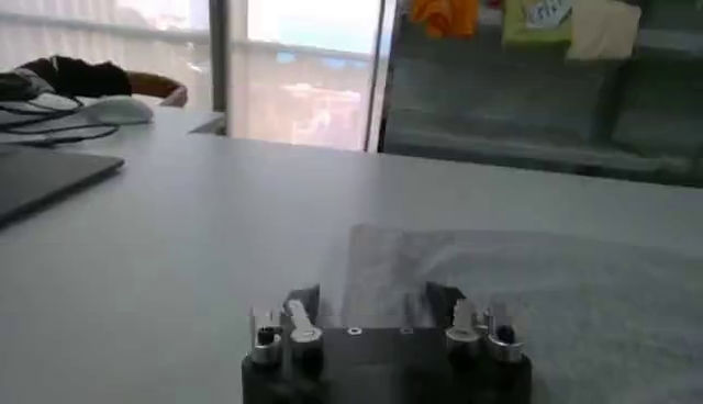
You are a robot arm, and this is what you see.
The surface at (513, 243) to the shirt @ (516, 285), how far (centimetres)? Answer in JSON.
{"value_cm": 7.0}

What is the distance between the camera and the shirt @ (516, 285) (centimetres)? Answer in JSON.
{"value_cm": 26.9}

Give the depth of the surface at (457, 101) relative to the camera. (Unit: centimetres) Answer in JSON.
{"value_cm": 144.1}

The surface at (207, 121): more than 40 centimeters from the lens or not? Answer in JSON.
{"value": true}

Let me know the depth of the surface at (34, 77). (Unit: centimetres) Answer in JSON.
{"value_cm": 123.9}

